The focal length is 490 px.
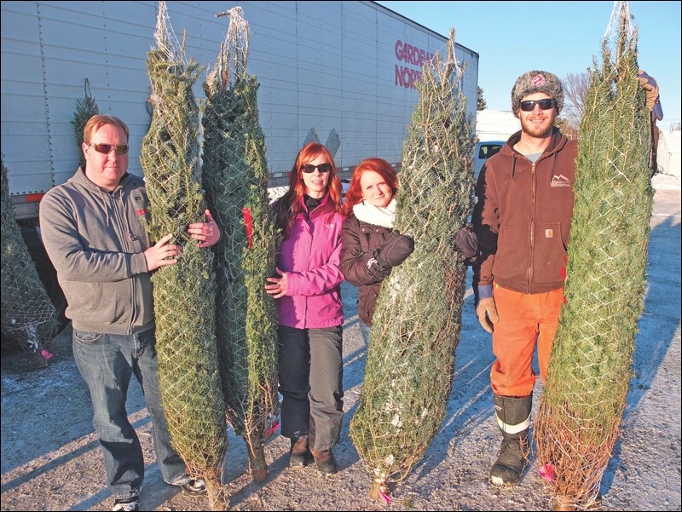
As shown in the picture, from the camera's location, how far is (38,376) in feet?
16.0

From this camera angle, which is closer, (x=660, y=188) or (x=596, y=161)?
(x=596, y=161)

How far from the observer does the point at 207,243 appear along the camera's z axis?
2723 millimetres

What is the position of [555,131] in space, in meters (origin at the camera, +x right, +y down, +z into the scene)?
(1.34, -0.78, 3.10)

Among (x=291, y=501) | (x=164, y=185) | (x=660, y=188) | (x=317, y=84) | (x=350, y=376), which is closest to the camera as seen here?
(x=164, y=185)

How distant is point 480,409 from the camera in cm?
427

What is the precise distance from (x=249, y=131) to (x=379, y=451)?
204 centimetres

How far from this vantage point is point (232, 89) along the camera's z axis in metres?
2.82

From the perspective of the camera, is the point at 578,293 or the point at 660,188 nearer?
the point at 578,293

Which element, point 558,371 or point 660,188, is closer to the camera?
point 558,371

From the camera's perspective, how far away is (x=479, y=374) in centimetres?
502

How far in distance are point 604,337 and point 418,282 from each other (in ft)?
3.47

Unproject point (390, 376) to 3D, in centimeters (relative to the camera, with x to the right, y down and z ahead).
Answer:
(29, 71, 290)

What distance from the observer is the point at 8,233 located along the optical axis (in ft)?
15.9

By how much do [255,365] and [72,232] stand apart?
124cm

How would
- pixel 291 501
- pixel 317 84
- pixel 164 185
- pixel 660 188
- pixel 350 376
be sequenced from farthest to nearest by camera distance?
pixel 660 188
pixel 317 84
pixel 350 376
pixel 291 501
pixel 164 185

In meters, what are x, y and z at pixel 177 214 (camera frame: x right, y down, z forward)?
(-0.87, -0.22, 2.63)

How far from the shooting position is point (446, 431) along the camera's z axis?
3.90 meters

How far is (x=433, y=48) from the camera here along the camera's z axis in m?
13.8

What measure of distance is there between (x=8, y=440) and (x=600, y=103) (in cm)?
468

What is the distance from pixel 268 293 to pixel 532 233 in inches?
64.4

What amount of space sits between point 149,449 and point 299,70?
7172mm

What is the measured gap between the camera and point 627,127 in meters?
2.58
